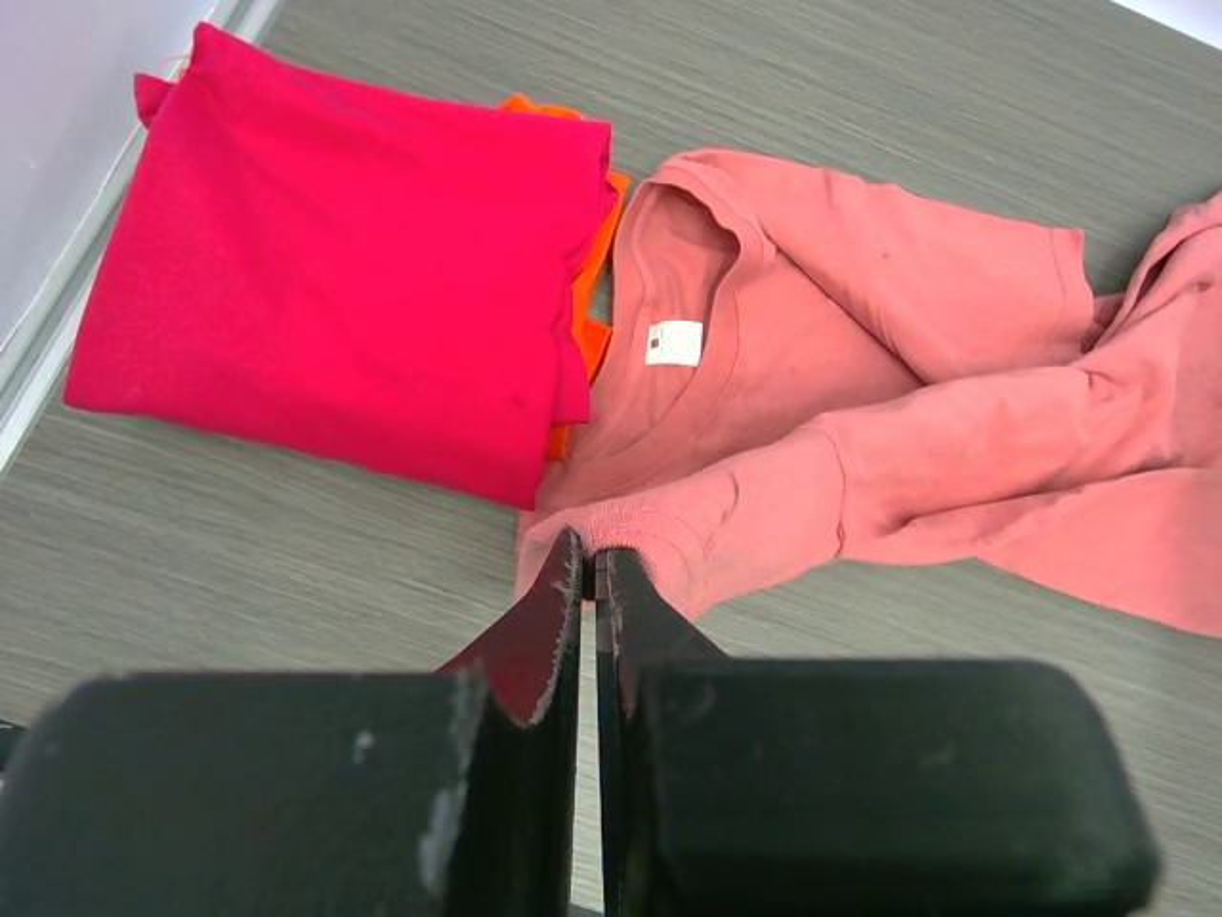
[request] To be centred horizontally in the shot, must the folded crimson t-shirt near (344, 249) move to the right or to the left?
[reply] right
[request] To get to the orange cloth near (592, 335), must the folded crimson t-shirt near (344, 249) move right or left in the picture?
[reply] right
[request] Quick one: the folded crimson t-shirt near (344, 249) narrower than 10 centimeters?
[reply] No
